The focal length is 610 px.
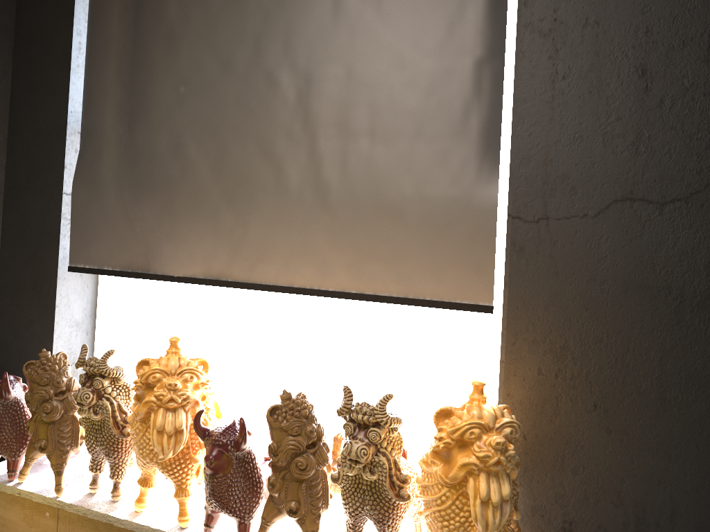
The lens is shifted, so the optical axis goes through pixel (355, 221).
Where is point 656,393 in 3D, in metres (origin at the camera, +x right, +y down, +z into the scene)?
(0.94, 0.54, 1.92)

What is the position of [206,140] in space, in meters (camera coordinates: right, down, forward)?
(-0.69, -0.38, 2.86)

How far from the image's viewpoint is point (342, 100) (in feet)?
8.57

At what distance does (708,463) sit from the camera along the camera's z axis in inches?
73.1

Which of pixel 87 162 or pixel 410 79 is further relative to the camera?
pixel 87 162

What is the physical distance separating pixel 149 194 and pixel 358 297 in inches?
45.9

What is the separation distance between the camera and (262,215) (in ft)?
8.96

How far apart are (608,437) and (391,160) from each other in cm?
128

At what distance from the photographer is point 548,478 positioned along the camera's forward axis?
2.03 metres

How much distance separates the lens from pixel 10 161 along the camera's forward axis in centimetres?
336

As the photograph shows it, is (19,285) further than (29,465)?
Yes

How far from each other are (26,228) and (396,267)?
2104mm

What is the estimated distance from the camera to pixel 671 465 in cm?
190

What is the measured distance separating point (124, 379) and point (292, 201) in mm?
977

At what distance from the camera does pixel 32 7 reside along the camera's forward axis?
3.34m

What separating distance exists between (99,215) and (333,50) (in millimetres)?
1462

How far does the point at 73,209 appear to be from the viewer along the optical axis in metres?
3.16

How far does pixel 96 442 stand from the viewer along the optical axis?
7.47 ft

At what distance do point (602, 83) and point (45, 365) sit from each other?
2260mm

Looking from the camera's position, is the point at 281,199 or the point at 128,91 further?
the point at 128,91

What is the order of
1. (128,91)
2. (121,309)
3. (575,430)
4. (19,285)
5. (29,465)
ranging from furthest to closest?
1. (121,309)
2. (19,285)
3. (128,91)
4. (29,465)
5. (575,430)

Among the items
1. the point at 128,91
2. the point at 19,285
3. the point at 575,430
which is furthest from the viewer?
the point at 19,285

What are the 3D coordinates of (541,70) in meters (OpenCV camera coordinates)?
(0.64, -0.52, 2.09)
